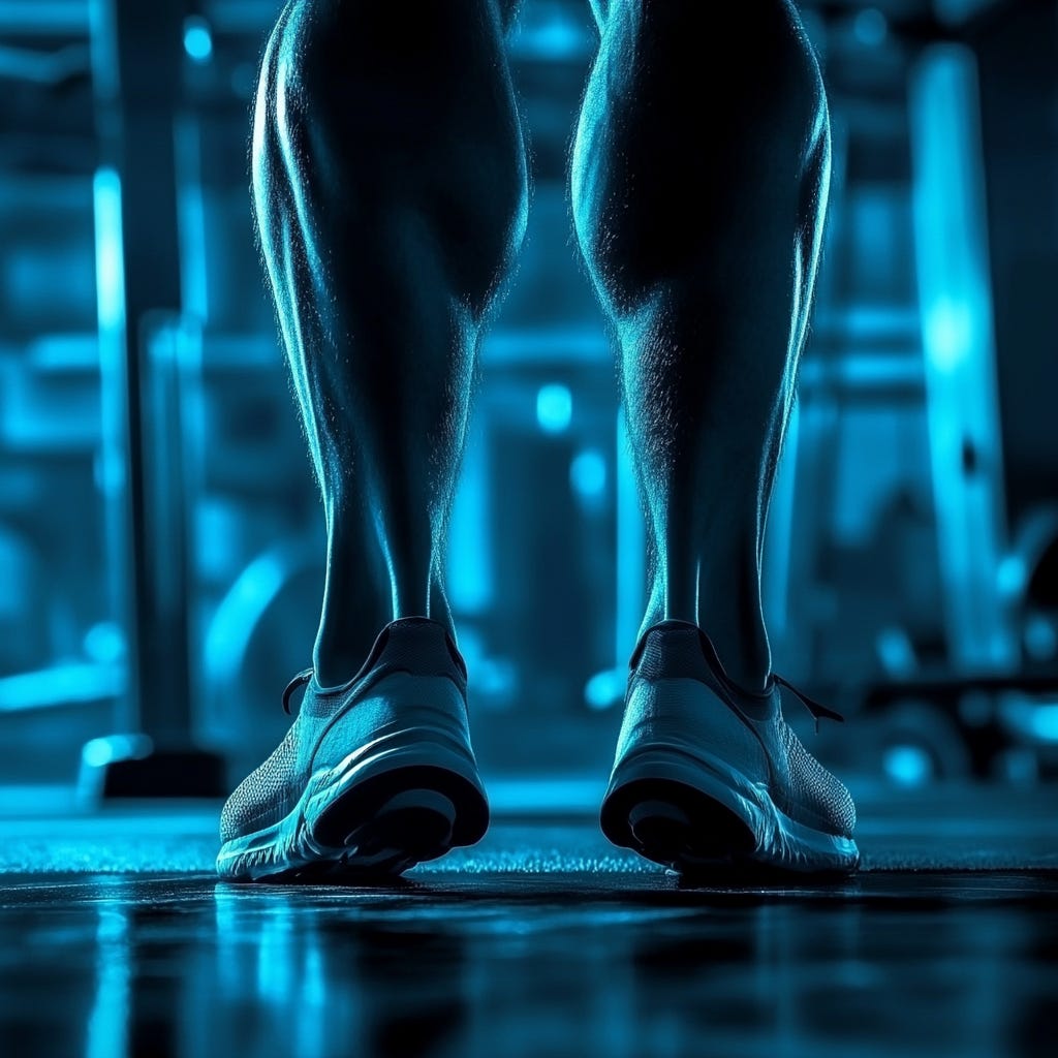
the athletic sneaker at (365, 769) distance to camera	1056 millimetres.
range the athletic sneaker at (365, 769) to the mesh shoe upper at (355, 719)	50 millimetres.
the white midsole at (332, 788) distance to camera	1067 millimetres.
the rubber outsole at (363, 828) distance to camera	1057 millimetres.
